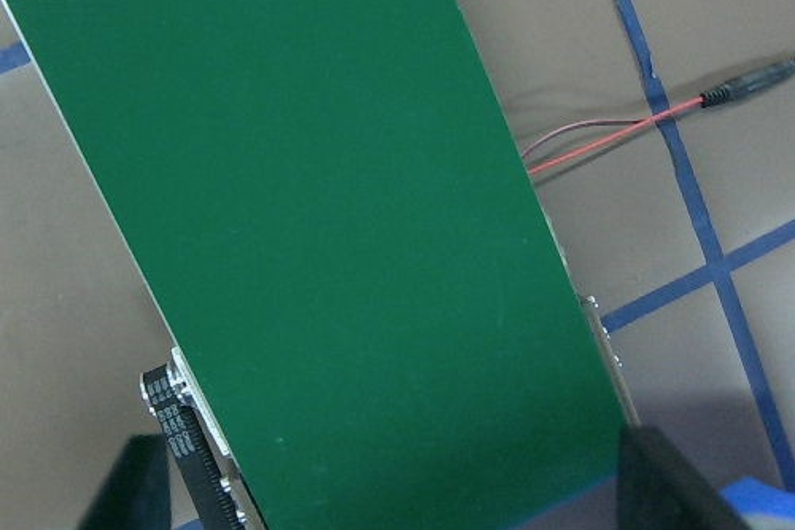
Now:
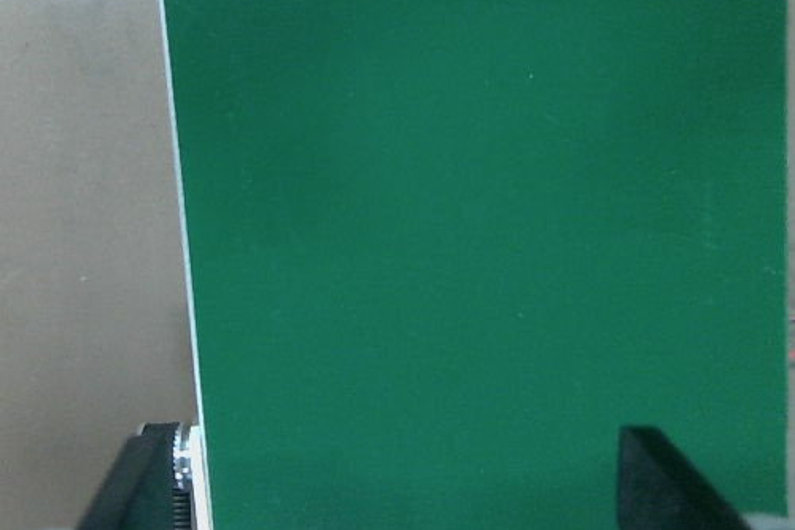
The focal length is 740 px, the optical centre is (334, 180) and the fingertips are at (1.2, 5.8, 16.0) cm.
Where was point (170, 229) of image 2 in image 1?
[112, 237]
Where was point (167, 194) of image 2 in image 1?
[100, 214]
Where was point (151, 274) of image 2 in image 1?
[109, 274]
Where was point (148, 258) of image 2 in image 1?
[102, 263]
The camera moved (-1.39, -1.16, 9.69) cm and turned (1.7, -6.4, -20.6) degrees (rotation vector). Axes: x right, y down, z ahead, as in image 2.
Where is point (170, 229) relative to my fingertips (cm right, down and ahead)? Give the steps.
In image 1: (112, 237)
Lens distortion: small
Corrected for the turn = (112, 237) rotated by (-1.7, 6.4, 20.6) degrees = (188, 192)
Shift in y = 192 - 229 = -37 px
Pixels from centre = 192 - 180 = 12 px
Depth = (focal length · move down - pixels from centre · move ahead) / shift = (740 · (-1.16) - 12 · 9.69) / (-37) = (-858.4 - 116.28) / (-37) = -974.68 / (-37) = 26.3 cm
Right of the camera = (x - centre x) · depth / focal length = (170 - 334) · 26.3 / 740 = -5.8 cm
Down from the camera = (y - centre y) · depth / focal length = (229 - 180) · 26.3 / 740 = 1.7 cm
From the fingertips = (right, down, depth) - fingertips = (-5.8, 1.7, 26.3) - (1.2, 5.8, 16.0) = (-7.0, -4.1, 10.3) cm
Would the fingertips close on that exact spot? no
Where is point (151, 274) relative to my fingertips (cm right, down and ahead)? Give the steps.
In image 1: (109, 274)
Lens distortion: small
Corrected for the turn = (109, 274) rotated by (-1.7, 6.4, 20.6) degrees = (173, 224)
Shift in y = 224 - 274 = -50 px
Pixels from centre = 224 - 180 = 44 px
Depth = (focal length · move down - pixels from centre · move ahead) / shift = (740 · (-1.16) - 44 · 9.69) / (-50) = (-858.4 - 426.36) / (-50) = -1284.76 / (-50) = 25.7 cm
Right of the camera = (x - centre x) · depth / focal length = (151 - 334) · 25.7 / 740 = -6.4 cm
Down from the camera = (y - centre y) · depth / focal length = (274 - 180) · 25.7 / 740 = 3.3 cm
From the fingertips = (right, down, depth) - fingertips = (-6.4, 3.3, 25.7) - (1.2, 5.8, 16.0) = (-7.6, -2.5, 9.7) cm
Would the fingertips close on that exact spot? no
